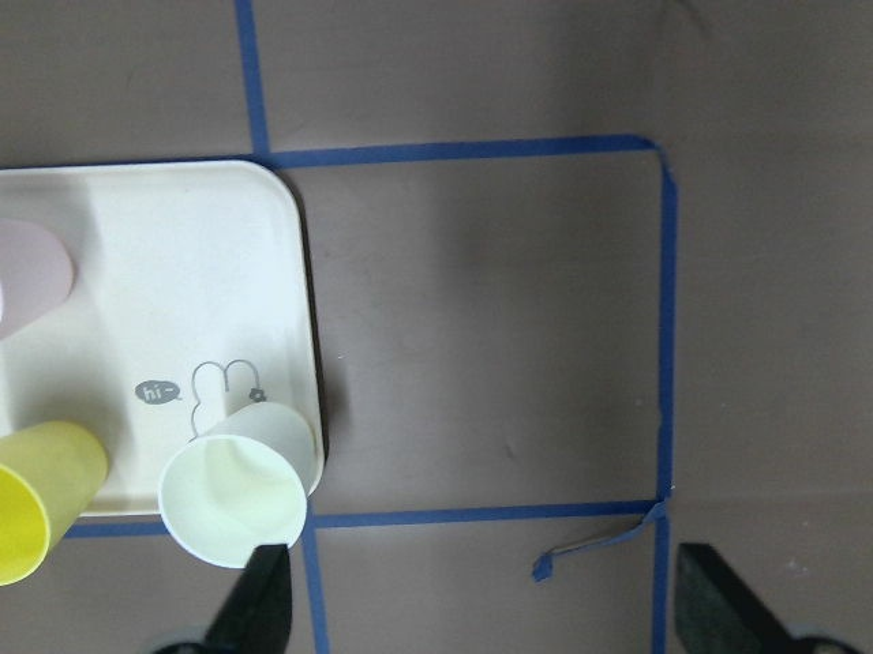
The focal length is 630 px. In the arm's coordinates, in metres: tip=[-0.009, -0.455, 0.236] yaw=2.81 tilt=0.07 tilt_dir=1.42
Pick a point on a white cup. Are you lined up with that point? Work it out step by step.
White cup: at (235, 487)
Where the gripper would land: (457, 351)
Gap right in the picture ≈ -0.142 m
Gap up in the picture ≈ -0.081 m
Picture right, in the arm's axes = (cos(yaw), sin(yaw)) = (cos(2.81), sin(2.81)) = (-0.946, 0.326)
Picture up, in the arm's axes = (-sin(yaw), cos(yaw)) = (-0.326, -0.946)
Move = gap right · picture right + gap up · picture up = -0.142 · (-0.946, 0.326) + (-0.081) · (-0.326, -0.946) = (0.161, 0.030) m
Goal = tip + move = (-0.009, -0.455) + (0.161, 0.030) = (0.152, -0.425) m
Length of the move = √(0.161² + 0.030²) = 0.164 m
Lined up (within 0.02 m)? 0.164 ≥ 0.02, so no
